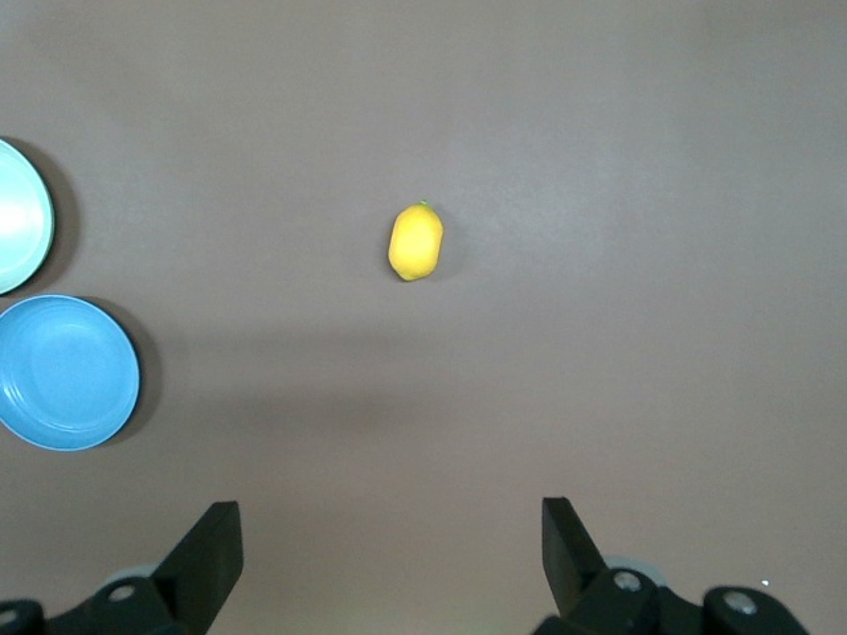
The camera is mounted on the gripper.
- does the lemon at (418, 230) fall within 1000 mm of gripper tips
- yep
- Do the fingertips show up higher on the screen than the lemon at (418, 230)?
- nope
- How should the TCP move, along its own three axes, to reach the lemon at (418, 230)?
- right: 6 mm / up: 110 mm / forward: 416 mm
